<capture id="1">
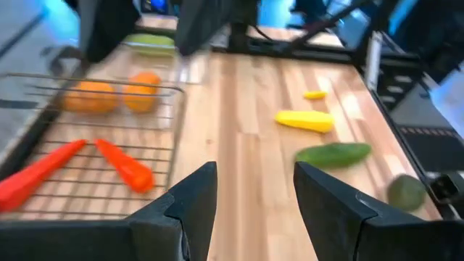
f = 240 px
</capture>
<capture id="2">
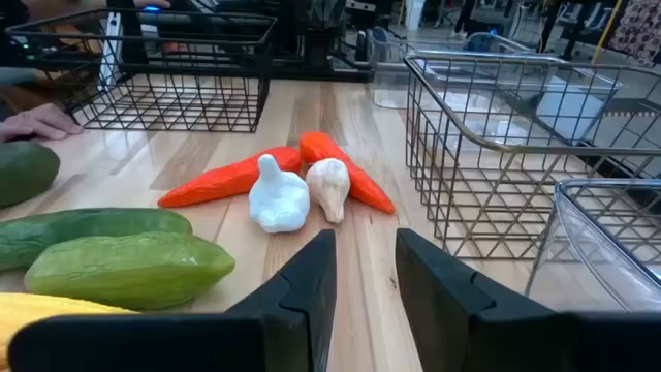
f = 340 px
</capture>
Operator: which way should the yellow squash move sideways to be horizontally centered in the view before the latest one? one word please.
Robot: left
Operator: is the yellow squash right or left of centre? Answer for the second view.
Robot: left
